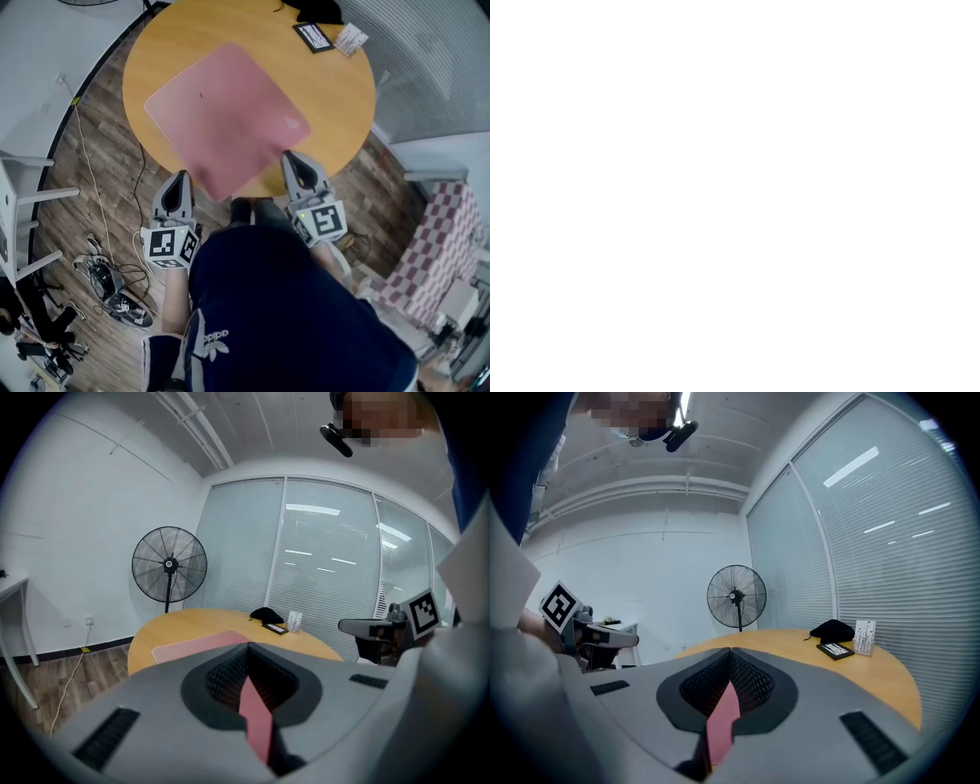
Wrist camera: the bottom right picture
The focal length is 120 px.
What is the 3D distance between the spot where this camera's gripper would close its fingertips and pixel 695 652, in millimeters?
551

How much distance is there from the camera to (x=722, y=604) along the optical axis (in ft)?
4.564

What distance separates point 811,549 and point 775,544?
1.542 ft

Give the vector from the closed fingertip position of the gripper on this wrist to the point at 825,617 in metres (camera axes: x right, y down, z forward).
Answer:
(0.677, 0.141, 0.599)

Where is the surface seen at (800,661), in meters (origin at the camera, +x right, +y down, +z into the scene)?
(0.266, 0.285, 0.385)

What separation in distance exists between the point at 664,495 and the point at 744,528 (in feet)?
5.196

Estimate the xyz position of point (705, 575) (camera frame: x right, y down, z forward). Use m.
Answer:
(-0.406, -0.217, 1.649)

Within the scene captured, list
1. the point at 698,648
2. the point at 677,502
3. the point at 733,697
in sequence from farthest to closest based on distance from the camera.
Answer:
the point at 677,502 > the point at 698,648 > the point at 733,697

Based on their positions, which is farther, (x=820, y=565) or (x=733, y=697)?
(x=820, y=565)

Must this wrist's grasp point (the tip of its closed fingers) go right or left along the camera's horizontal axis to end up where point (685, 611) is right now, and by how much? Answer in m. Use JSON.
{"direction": "left", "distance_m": 0.659}

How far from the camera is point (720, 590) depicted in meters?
1.411

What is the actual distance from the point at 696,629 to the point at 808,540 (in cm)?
164.4

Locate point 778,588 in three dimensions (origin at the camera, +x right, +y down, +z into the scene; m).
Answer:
(0.472, -0.020, 1.192)

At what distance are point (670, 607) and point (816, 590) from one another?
1650 millimetres

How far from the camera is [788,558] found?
1037mm

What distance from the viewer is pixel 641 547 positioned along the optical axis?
137.4cm

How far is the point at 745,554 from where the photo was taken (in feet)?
5.753

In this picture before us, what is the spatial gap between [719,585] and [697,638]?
81.7 cm

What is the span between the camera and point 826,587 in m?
0.703

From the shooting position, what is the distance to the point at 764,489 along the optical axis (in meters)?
1.186

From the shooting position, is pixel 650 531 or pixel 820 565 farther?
pixel 650 531

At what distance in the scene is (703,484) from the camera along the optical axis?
4.423 ft

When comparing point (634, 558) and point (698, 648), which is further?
point (634, 558)

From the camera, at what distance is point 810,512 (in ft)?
2.420

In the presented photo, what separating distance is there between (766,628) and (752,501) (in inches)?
72.63

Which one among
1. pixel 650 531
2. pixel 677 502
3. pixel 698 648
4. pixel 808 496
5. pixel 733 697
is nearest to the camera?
pixel 733 697

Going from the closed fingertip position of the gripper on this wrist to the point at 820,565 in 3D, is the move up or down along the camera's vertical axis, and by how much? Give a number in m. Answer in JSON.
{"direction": "up", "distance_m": 0.239}
